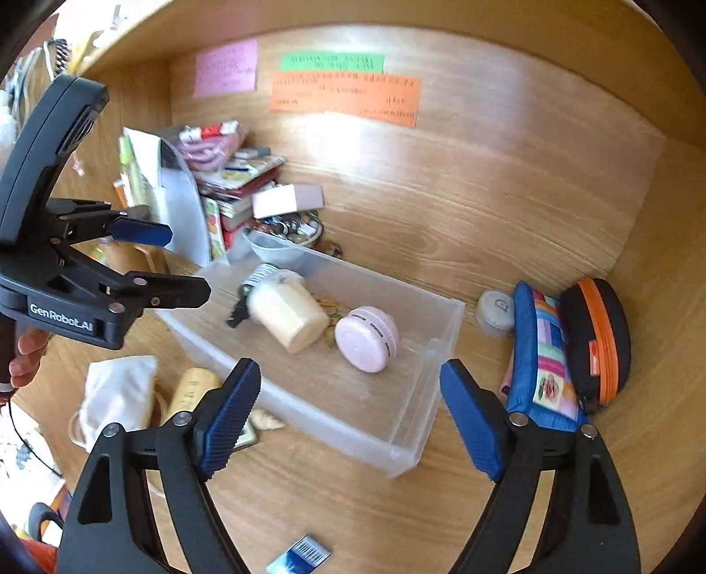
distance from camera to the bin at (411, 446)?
0.155 meters
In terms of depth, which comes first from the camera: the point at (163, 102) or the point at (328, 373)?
the point at (328, 373)
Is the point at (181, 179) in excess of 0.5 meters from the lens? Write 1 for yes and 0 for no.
0
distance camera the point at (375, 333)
0.239 meters
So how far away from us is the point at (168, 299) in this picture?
0.124 meters
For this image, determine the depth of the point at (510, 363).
0.279 meters
